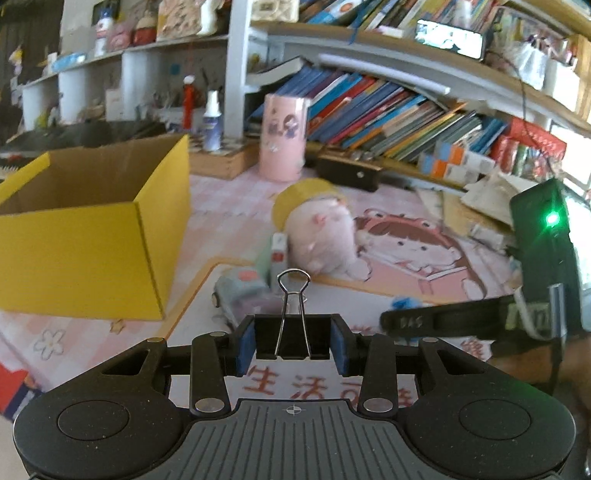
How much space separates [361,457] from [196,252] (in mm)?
311

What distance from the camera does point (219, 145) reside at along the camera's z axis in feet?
1.735

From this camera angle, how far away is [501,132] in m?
0.544

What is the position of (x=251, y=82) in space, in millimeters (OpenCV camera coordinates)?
(-101, -362, 584)

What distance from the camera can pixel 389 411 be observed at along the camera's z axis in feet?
0.184

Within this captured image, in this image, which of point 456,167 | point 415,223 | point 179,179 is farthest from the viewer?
point 456,167

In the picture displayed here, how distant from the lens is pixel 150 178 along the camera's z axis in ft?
0.677

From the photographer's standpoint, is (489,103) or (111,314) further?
(489,103)

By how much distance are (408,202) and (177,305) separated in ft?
1.470

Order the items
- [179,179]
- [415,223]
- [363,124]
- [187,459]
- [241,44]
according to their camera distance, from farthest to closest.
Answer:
[363,124]
[241,44]
[415,223]
[179,179]
[187,459]

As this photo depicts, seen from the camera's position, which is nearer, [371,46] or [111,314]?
[111,314]

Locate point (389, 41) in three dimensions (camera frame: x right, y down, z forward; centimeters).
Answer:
(19.0, -40.7, 46.0)

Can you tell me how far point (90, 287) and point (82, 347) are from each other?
0.055 metres

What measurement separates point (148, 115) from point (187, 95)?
0.275 meters

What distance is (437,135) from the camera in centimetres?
58.7

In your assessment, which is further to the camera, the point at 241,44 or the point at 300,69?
the point at 300,69

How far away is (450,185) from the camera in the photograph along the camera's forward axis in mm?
573

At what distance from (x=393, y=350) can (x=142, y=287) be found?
19.9 cm

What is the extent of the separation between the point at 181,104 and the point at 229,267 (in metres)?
0.700

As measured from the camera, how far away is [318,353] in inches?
5.02

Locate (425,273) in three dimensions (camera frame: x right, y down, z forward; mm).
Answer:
(164, 41, 336)

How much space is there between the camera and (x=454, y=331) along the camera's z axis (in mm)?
136

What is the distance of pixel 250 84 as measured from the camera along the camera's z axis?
58.9cm
